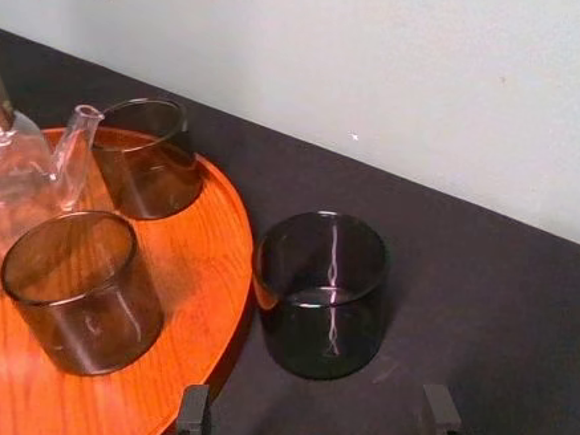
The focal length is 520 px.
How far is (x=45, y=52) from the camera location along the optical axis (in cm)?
64.7

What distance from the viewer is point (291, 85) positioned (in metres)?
0.434

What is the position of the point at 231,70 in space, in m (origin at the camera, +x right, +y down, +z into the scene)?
(-0.052, -0.129, 0.470)

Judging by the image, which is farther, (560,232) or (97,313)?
(560,232)

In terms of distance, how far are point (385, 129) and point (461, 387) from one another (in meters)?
0.208

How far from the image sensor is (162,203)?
1.174ft

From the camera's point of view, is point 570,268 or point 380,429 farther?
point 570,268

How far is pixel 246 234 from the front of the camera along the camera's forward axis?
0.336 meters

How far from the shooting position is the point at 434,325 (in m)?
0.283

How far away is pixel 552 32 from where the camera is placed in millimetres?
285

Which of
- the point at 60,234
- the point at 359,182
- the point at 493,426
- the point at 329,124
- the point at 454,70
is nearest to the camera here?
the point at 493,426

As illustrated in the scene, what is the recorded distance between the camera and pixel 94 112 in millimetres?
322

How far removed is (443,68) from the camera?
33.8cm

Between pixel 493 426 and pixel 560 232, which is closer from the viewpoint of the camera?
pixel 493 426

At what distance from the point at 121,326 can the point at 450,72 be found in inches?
9.83

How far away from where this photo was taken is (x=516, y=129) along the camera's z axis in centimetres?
32.7

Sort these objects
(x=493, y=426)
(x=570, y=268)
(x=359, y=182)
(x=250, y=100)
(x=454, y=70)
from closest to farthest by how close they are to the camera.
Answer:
(x=493, y=426) < (x=570, y=268) < (x=454, y=70) < (x=359, y=182) < (x=250, y=100)

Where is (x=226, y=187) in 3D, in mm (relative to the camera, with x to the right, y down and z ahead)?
(-44, -20, 367)

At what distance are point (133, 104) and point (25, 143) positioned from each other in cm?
8.3

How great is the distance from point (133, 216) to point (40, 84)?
30.0 cm

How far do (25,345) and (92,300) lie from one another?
8.5cm

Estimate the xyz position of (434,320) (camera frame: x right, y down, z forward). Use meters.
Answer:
(0.080, 0.057, 0.285)

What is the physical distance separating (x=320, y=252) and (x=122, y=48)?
392 mm
